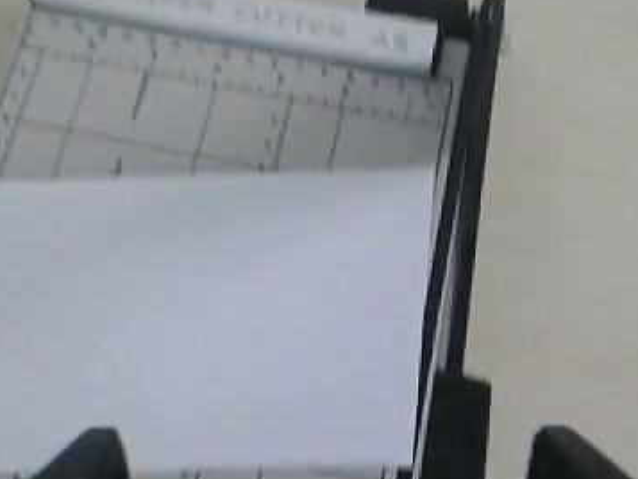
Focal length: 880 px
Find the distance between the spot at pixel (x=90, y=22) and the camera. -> Approx. 35.5 cm
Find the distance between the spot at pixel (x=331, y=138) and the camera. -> Approx. 33.2 cm
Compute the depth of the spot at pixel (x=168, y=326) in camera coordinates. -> Approx. 30.7 cm
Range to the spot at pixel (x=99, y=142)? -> Approx. 33.7 cm
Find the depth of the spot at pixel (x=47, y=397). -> Approx. 29.9 cm
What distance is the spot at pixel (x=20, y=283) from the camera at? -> Approx. 31.6 cm
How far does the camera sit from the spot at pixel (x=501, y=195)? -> Approx. 36.0 cm
